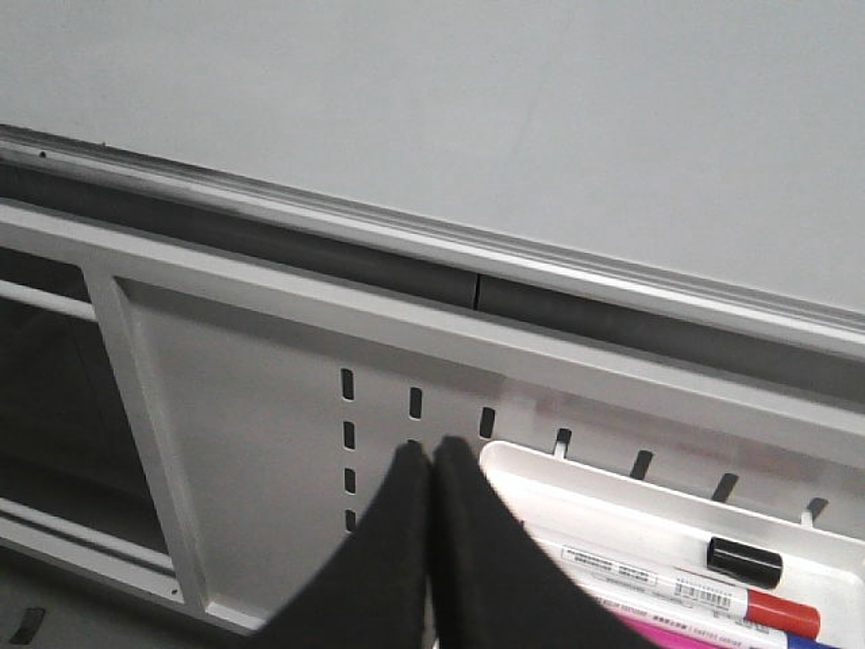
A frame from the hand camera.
(1) Can you measure the red cap at (777, 613) to the white tray at (635, 519)?
a. 3.4 centimeters
b. 7.2 centimeters
Solution: b
(2) Can you measure the board at (541, 122) to the black cap at (744, 557)?
a. 74.9 centimeters
b. 34.1 centimeters
c. 23.0 centimeters
d. 50.6 centimeters
Solution: c
(3) Work out which of the white tray at (635, 519) and the board at (541, 122) is closer to the camera.
a. the white tray
b. the board
Solution: b
(4) What's the minimum gripper opening that fits around the black cap at (744, 557), in centimetres?
Solution: 1.7 centimeters.
